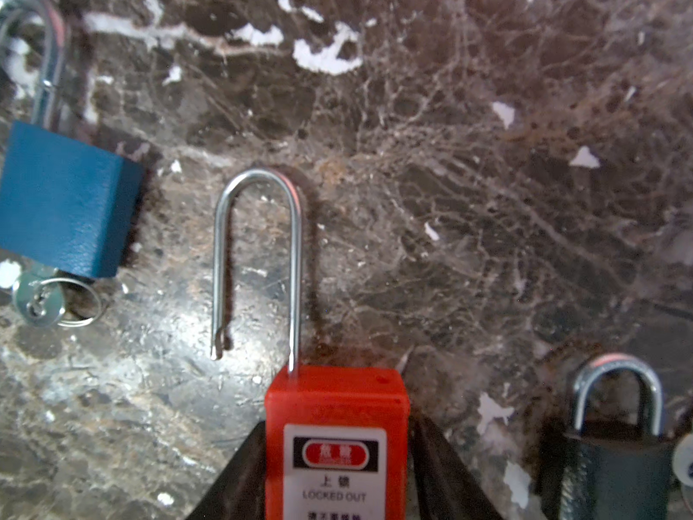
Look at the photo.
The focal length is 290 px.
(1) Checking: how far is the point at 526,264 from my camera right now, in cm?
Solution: It's about 9.3 cm away.
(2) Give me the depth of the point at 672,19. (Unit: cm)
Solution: Roughly 9.0 cm from the viewpoint.
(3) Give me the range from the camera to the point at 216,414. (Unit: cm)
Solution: Depth: 9.7 cm.
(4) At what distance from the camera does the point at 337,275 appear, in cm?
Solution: Looks like 9.4 cm.
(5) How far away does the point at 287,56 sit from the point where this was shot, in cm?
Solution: That's 9.2 cm.
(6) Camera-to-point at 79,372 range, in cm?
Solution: Maybe 9.7 cm.
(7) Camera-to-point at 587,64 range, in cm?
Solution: I'd estimate 9.0 cm.
